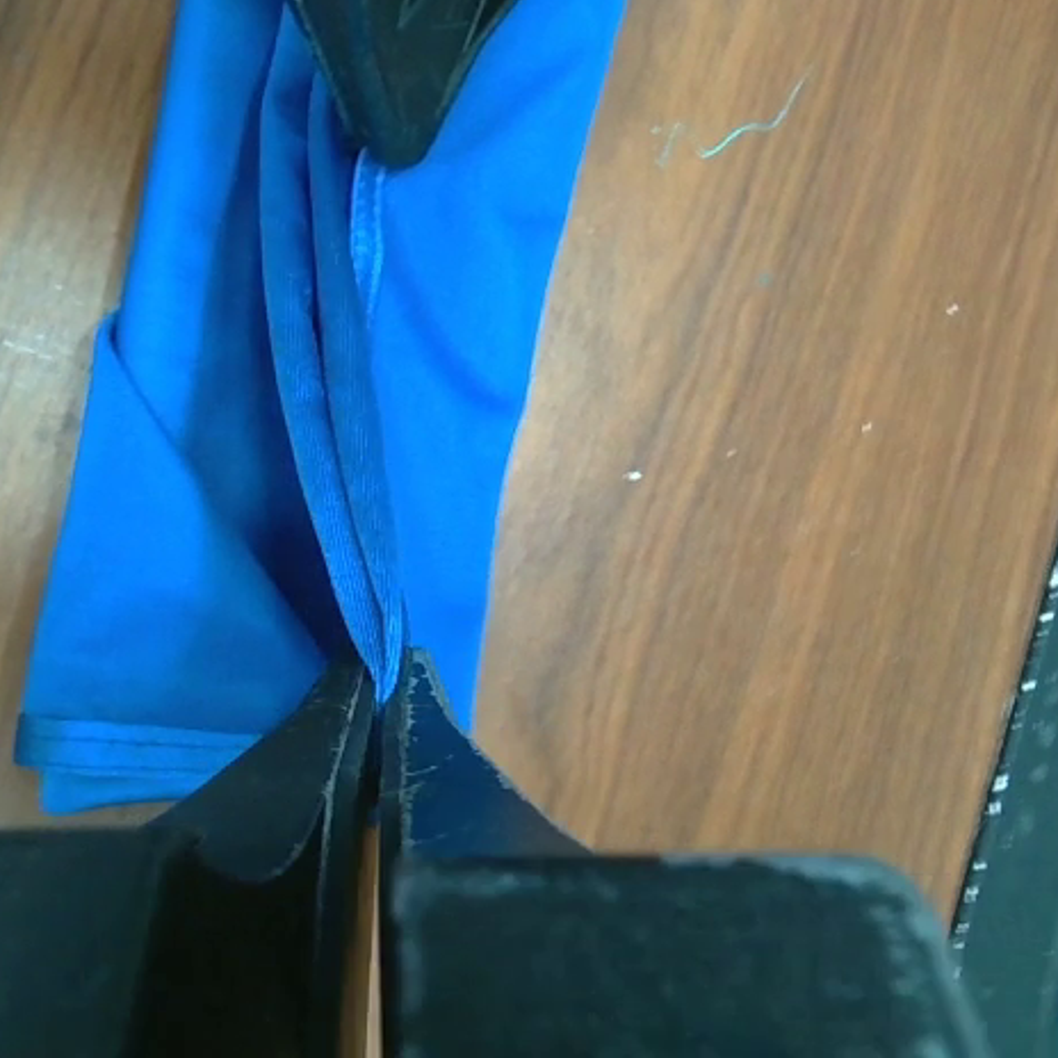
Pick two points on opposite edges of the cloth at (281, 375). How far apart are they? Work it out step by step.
Actual span ≈ 8.7 cm
Endpoints: (100, 336), (516, 426)
Span in pixels = √((516 - 100)² + (426 - 336)²) = 426 px
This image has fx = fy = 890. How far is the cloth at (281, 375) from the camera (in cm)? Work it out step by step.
Depth = focal length × actual span / span in pixels = 890 × 8.7 / 426 = 18.2 cm
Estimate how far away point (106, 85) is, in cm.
17.1
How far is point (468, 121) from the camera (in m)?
0.193
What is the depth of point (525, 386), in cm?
19.7
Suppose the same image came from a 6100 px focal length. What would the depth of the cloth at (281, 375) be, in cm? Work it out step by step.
Depth = focal length × actual span / span in pixels = 6100 × 8.7 / 426 = 124.6 cm
